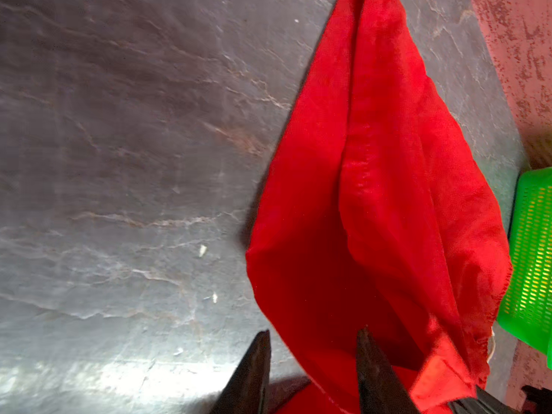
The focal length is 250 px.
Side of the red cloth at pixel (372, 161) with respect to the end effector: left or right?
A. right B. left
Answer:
A. right
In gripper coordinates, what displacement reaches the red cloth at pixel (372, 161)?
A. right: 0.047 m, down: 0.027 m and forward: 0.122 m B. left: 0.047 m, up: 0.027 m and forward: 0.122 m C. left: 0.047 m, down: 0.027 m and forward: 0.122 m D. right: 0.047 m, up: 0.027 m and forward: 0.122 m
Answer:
D. right: 0.047 m, up: 0.027 m and forward: 0.122 m
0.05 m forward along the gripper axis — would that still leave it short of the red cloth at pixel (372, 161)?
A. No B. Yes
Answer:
B. Yes
